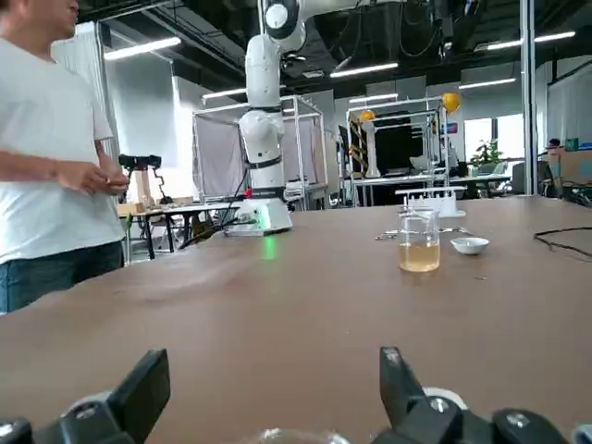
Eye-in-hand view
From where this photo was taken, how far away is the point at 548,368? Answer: 30 cm.
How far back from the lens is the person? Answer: 94 cm.
